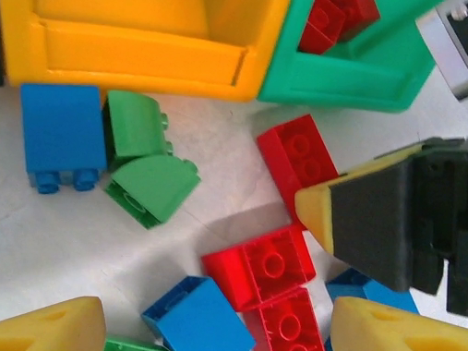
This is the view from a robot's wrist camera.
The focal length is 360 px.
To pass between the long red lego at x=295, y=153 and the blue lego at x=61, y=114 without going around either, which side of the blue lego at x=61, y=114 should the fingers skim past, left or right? Right.
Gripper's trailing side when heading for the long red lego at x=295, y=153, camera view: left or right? Left.
